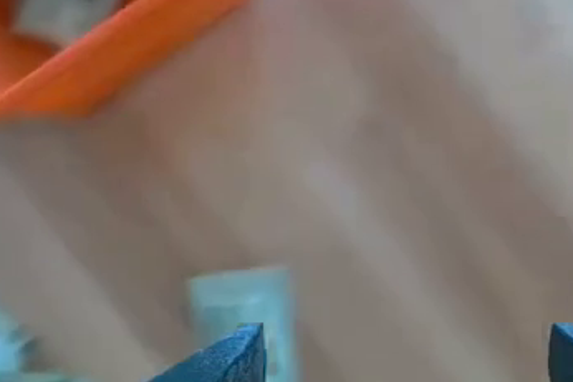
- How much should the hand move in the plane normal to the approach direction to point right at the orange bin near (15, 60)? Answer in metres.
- 0.138 m to the left / 0.053 m up.
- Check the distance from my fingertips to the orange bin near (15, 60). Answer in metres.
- 0.184 m.
